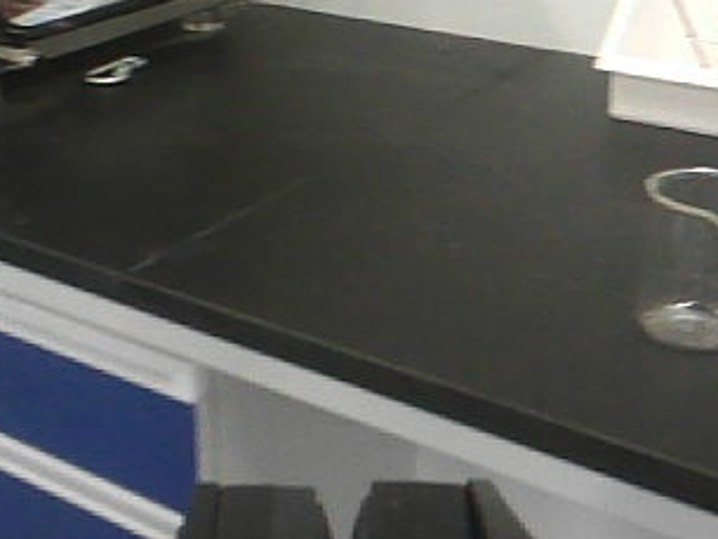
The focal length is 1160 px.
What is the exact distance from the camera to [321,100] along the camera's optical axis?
3.900 ft

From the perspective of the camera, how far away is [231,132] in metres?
1.097

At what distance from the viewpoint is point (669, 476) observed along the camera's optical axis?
24.58 inches

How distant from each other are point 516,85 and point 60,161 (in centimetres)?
49.3

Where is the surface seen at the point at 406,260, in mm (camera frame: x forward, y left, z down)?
(845, -34, -7)

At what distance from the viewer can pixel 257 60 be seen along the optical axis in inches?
52.07

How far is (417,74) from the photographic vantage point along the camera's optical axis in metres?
1.279

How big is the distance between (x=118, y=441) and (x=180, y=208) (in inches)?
7.55

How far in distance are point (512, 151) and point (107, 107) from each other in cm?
41.0

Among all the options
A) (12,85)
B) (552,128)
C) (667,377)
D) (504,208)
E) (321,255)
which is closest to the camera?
(667,377)

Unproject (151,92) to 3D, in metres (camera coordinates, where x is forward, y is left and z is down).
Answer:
(1.209, 0.217, -0.185)

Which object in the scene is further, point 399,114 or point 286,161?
point 399,114

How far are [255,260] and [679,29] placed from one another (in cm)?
55.6

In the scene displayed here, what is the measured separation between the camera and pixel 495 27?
4.607ft

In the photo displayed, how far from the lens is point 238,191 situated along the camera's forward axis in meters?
0.964

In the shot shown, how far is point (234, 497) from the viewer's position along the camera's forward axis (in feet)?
0.375

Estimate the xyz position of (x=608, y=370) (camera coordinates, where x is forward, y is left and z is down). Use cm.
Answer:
(70.4, -15.1, 6.1)

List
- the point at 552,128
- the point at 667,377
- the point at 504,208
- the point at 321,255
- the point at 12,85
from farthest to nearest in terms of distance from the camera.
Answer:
the point at 12,85
the point at 552,128
the point at 504,208
the point at 321,255
the point at 667,377

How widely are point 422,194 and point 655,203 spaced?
281mm

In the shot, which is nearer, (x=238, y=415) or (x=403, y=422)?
(x=403, y=422)

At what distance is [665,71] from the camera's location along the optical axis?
1.079 meters

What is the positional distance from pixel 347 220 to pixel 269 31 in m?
0.602

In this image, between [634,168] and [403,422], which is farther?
[634,168]
